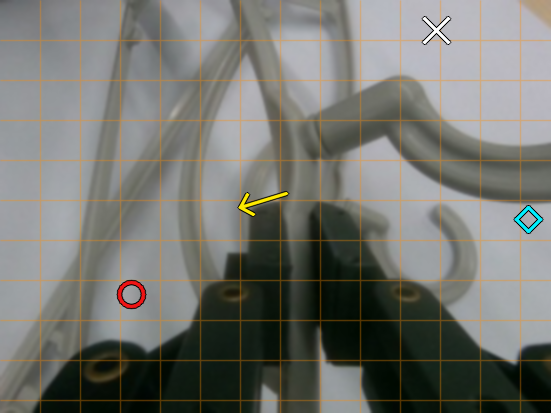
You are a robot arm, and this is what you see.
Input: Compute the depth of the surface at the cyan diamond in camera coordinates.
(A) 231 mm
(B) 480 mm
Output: A
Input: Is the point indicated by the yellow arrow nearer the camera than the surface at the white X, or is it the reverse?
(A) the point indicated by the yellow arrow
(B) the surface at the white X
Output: A
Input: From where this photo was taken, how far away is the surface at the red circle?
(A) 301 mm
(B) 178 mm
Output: B
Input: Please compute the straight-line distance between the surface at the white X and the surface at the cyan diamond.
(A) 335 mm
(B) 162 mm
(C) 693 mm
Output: B
